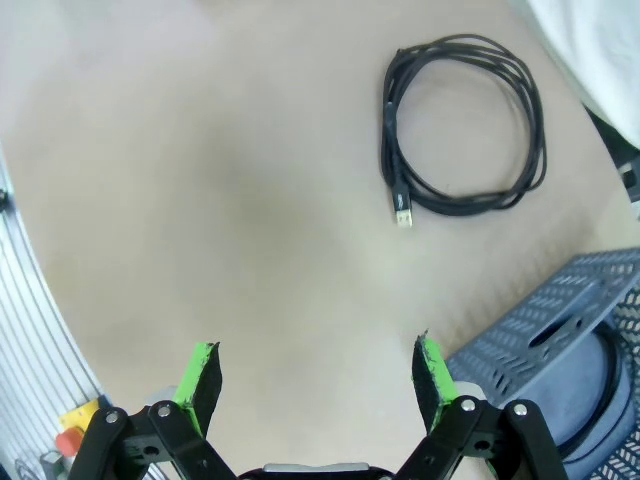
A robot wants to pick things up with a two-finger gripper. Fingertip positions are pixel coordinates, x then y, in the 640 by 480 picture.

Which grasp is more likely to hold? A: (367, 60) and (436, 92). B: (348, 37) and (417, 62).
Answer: A

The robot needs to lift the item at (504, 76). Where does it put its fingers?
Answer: [[368, 134], [407, 130]]

